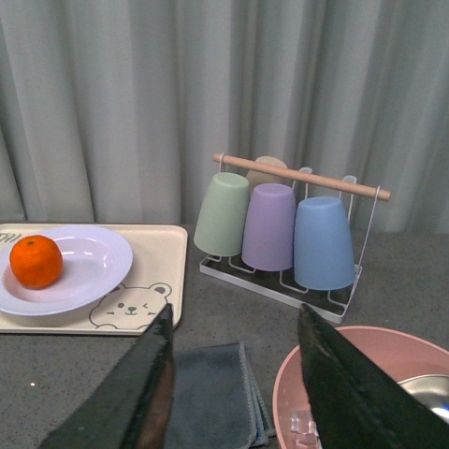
**State the distance between the gripper fingertips and the pink bowl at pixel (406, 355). In inches, please.**
14 in

**How distant is the grey cloth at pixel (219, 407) from the gripper fingertips? In inches, please.**
13 in

